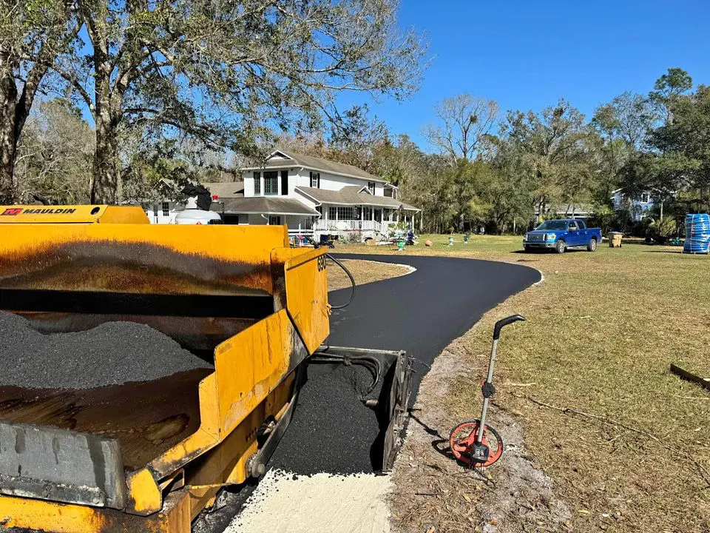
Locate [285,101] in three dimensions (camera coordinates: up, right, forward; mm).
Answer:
(3654, -1552, 11102)

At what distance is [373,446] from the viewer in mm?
3771

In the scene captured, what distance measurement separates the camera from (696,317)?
26.9 ft

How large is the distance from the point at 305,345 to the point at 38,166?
30369mm

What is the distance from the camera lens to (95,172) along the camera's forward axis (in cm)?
1067

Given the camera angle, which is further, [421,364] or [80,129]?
[80,129]

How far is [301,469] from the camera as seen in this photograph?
11.5 feet

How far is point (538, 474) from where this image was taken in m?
3.38

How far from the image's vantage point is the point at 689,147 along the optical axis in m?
29.4

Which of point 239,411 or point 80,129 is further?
point 80,129

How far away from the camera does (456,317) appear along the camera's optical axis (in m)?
8.61

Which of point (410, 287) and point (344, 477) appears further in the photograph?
point (410, 287)

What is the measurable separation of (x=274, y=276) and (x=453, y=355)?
11.1 feet

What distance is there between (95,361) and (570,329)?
631 cm

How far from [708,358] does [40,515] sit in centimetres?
664

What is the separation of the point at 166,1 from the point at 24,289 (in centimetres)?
729

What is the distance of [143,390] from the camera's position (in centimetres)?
344

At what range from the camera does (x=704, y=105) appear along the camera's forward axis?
29438mm

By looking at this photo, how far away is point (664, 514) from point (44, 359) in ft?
13.7

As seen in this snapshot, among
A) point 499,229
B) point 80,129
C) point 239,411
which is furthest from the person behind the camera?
point 499,229

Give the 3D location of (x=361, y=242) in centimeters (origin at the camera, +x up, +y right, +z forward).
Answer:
(164, 43, 3409)

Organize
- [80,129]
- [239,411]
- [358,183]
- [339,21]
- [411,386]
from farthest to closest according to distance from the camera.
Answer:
[358,183] → [80,129] → [339,21] → [411,386] → [239,411]

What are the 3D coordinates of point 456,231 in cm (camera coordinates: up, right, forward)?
(372, 1077, 5294)
